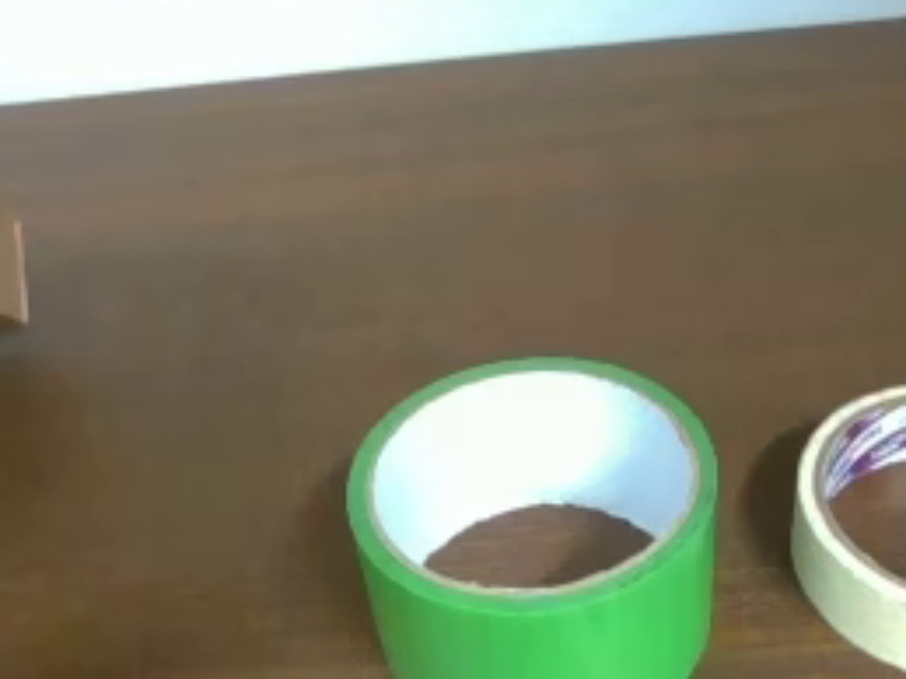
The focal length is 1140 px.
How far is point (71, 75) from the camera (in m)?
0.588
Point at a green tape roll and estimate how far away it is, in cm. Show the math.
Location: (540, 663)
Edges: (362, 553), (711, 553)
Apparent size = 711 − 362 = 349 px
Actual size ≈ 8.1 cm
Depth = focal length × actual size ÷ apparent size = 1140 × 8.1 ÷ 349 = 26.5 cm
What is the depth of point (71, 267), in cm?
46.2
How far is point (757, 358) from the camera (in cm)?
39.0
